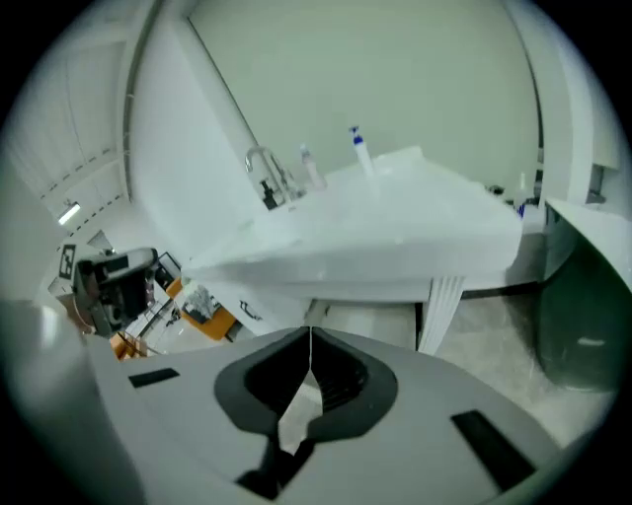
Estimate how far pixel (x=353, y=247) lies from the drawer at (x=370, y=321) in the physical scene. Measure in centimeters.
27 centimetres.
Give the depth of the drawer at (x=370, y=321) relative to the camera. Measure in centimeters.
33 centimetres.
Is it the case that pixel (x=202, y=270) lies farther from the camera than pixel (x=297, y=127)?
No.
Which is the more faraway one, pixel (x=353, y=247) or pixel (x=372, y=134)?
Pixel (x=372, y=134).
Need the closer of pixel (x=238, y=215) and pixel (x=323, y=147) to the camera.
Pixel (x=323, y=147).
